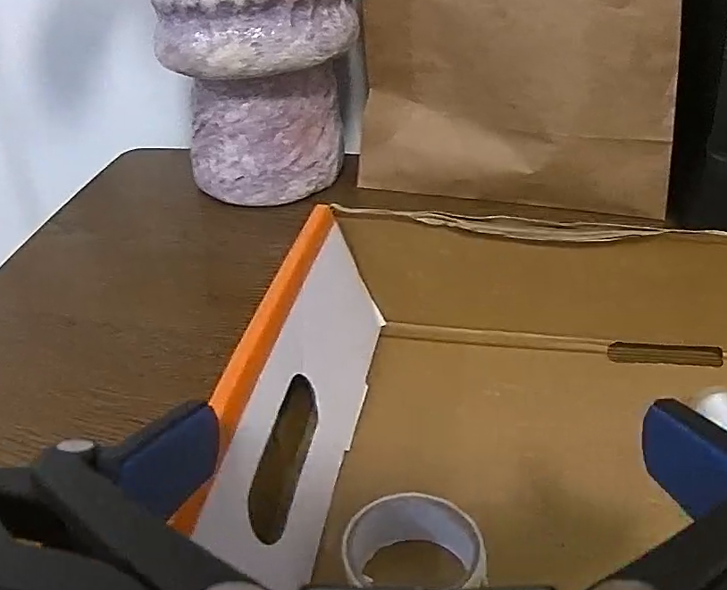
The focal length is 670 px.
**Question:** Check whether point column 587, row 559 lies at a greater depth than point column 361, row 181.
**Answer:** No

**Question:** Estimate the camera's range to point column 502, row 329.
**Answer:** Approx. 309 millimeters

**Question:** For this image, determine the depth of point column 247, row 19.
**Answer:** Approx. 351 millimeters

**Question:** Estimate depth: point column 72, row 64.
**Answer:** Approx. 530 millimeters

